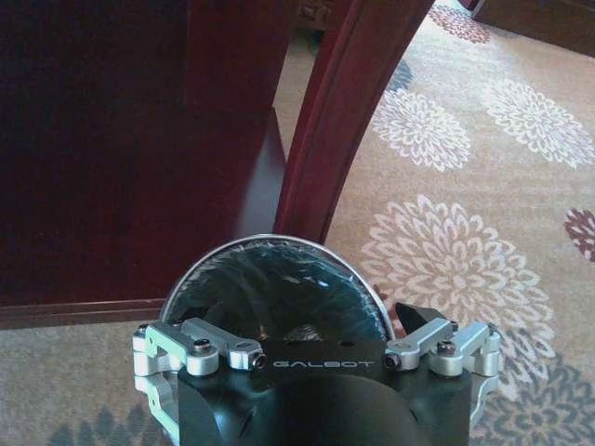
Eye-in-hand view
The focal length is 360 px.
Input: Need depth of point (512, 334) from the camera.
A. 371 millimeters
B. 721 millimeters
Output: B.
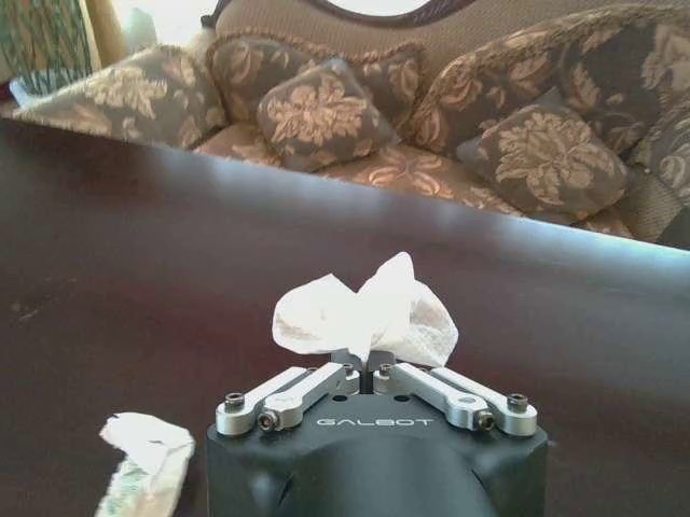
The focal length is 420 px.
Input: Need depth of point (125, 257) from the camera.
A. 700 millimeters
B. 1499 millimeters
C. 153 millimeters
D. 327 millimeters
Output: D.
